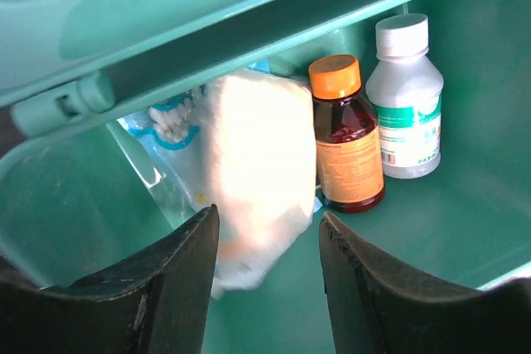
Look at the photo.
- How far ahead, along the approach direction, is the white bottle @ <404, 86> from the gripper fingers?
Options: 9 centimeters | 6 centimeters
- 9 centimeters
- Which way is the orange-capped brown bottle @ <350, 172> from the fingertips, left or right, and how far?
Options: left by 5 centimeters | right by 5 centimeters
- right by 5 centimeters
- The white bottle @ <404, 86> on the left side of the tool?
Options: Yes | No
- No
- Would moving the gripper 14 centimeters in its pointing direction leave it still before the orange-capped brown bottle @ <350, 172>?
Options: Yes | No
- No
